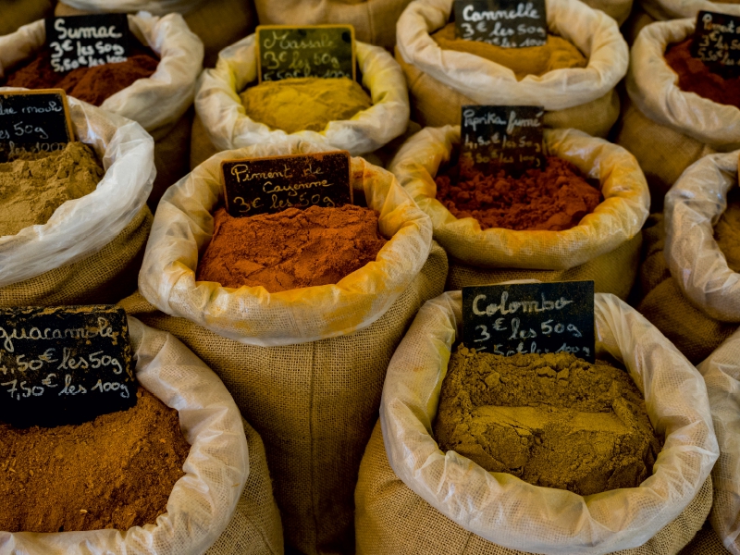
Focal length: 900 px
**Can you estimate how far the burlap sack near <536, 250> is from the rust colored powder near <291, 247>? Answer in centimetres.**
Roughly 28.5 cm in a straight line.

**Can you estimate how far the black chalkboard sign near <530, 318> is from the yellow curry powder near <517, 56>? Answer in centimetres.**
Roughly 49.7 cm in a straight line.

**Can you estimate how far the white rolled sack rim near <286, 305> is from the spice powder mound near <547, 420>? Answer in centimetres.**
Roughly 28.8 cm in a straight line.

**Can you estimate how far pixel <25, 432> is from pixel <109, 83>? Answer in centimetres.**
Roughly 52.4 cm in a straight line.

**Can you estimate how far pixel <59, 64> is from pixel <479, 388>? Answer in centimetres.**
Roughly 77.2 cm in a straight line.

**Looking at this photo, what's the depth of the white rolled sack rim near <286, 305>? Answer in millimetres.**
It's 876 mm away.

